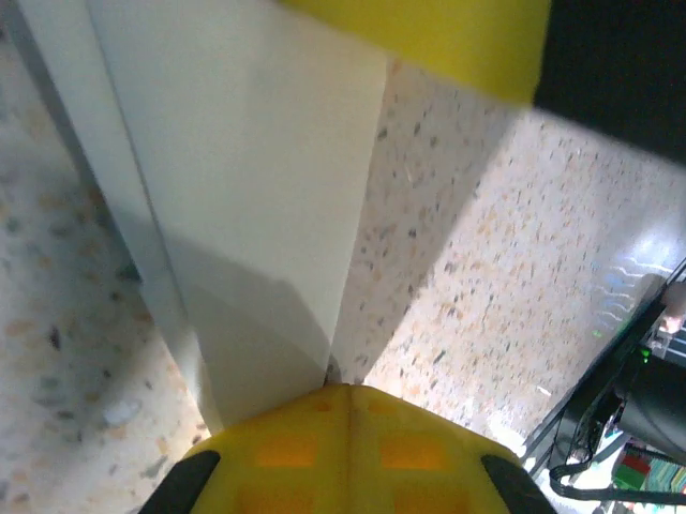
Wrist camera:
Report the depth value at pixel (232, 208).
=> The camera is 6.0 centimetres from pixel (232, 208).
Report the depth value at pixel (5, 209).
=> The camera is 4.3 centimetres from pixel (5, 209).
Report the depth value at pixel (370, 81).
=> The camera is 7.0 centimetres from pixel (370, 81).
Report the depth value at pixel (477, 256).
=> The camera is 11.7 centimetres from pixel (477, 256).
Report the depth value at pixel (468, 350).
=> The camera is 13.3 centimetres from pixel (468, 350).
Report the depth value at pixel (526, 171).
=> The camera is 12.2 centimetres from pixel (526, 171).
